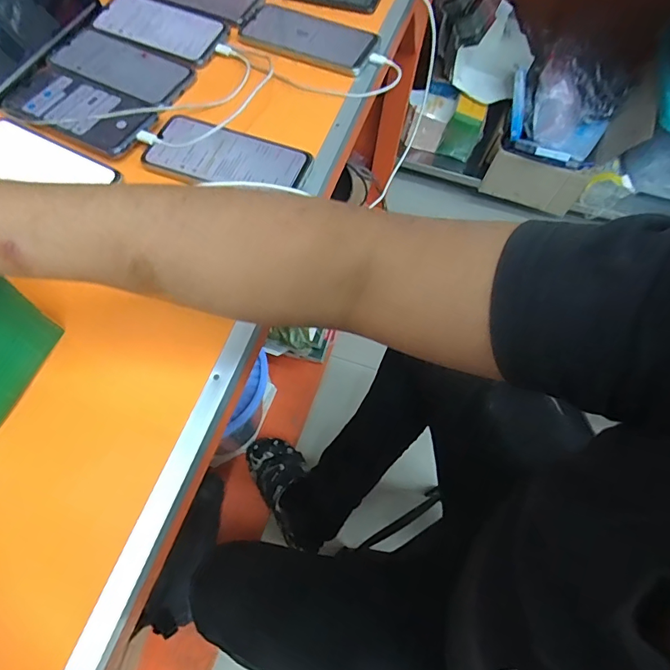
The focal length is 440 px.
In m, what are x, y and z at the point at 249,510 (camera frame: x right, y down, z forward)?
(-0.189, 0.388, 0.947)

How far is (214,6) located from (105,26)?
141 millimetres

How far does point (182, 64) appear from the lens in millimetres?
543

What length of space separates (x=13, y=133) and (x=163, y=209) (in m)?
0.37

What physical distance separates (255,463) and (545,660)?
0.75m

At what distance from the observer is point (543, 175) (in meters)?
1.45

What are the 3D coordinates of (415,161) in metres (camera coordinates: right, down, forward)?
(0.274, -0.590, 1.545)

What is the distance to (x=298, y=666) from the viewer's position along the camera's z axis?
50.3cm

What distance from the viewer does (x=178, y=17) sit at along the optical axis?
0.57 meters

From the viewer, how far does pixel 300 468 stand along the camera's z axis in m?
0.93

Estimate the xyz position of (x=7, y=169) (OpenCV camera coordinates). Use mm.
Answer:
(-342, -171, 458)

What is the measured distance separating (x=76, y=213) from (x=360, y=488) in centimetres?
72.0

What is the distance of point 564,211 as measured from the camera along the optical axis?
153.0cm

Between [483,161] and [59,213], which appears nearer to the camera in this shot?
[59,213]

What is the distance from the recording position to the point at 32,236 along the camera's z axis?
22.5cm

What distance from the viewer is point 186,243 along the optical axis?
23.9cm

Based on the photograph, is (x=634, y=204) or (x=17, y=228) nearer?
(x=17, y=228)

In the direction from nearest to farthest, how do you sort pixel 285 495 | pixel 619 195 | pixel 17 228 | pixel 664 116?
1. pixel 17 228
2. pixel 285 495
3. pixel 664 116
4. pixel 619 195

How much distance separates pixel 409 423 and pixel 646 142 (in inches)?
50.98

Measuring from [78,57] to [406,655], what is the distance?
799mm

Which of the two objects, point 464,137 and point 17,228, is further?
point 464,137

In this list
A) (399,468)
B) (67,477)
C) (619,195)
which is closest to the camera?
(67,477)

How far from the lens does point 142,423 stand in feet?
1.33
